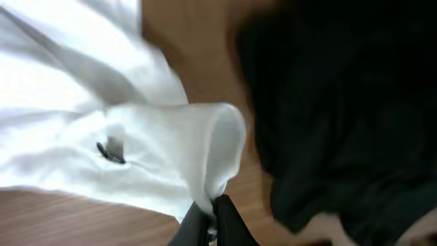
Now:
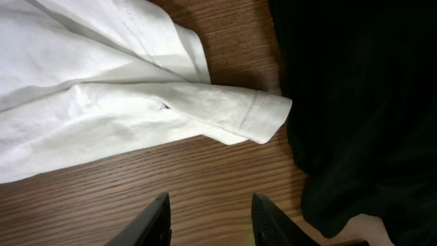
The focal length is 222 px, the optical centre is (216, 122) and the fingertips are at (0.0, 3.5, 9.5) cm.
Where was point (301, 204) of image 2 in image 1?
[270, 204]
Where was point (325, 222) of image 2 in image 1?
[291, 218]
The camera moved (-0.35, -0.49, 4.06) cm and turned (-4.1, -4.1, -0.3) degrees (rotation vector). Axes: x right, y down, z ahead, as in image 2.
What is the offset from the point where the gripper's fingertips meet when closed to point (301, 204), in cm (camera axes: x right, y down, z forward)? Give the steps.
Same point in image 1: (270, 204)
Lens distortion: small
Corrected for the turn = (270, 204) rotated by (4.1, 4.1, 0.3) degrees = (285, 188)
Disparity in x = 285 − 301 = -16 px
Pixels from centre = 285 − 216 = 69 px
Depth = (focal length × move right − pixels from centre × move ahead) ÷ disparity = (222 × (-0.35) − 69 × 4.06) ÷ (-16) = (-77.7 − 280.14) ÷ (-16) = -357.84 ÷ (-16) = 22.4 cm
Right of the camera = (x − centre x) × depth ÷ focal length = (301 − 216) × 22.4 ÷ 222 = 8.6 cm
Down from the camera = (y − centre y) × depth ÷ focal length = (204 − 122) × 22.4 ÷ 222 = 8.3 cm
Offset = (right, down, depth) − fingertips = (8.6, 8.3, 22.4) − (0.0, 3.5, 9.5) = (8.6, 4.8, 12.9) cm
Between the fingers? no
